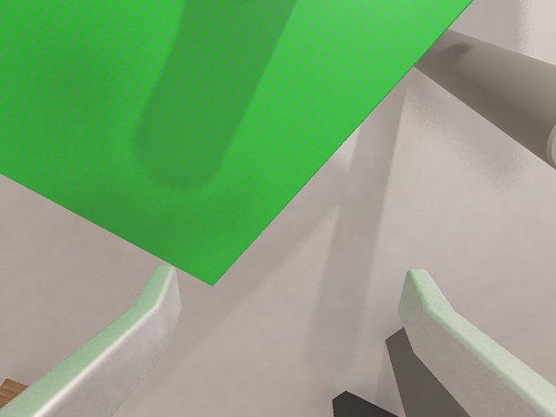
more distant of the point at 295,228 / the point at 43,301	the point at 43,301
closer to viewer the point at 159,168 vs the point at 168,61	the point at 168,61
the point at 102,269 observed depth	146cm
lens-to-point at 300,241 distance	137cm
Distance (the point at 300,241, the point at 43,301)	111cm
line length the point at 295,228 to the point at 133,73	102cm
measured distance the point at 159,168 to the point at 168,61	12cm
